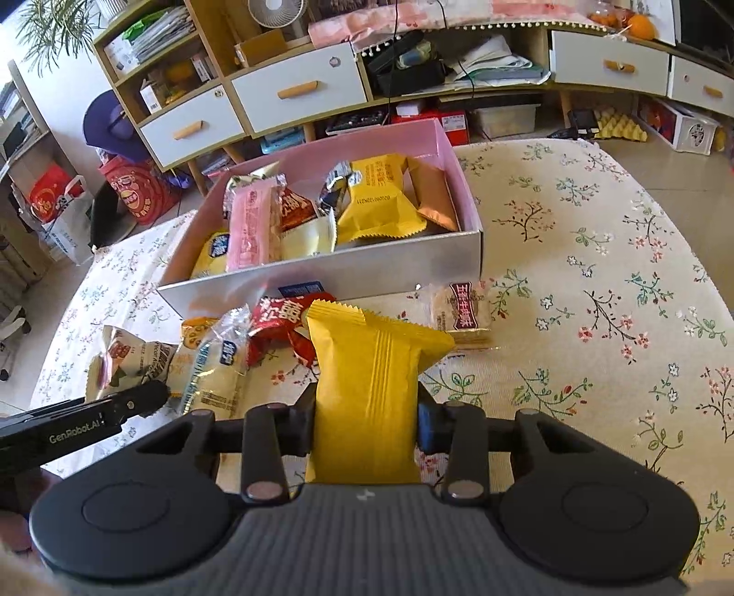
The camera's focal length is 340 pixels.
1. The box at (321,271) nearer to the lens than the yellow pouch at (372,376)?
no
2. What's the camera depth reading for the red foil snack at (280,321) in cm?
20.4 cm
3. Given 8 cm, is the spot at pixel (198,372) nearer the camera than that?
no
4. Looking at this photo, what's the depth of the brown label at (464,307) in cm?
19.4 cm
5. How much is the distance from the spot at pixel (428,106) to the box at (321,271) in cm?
91.3 cm
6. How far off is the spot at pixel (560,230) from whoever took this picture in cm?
23.7 cm
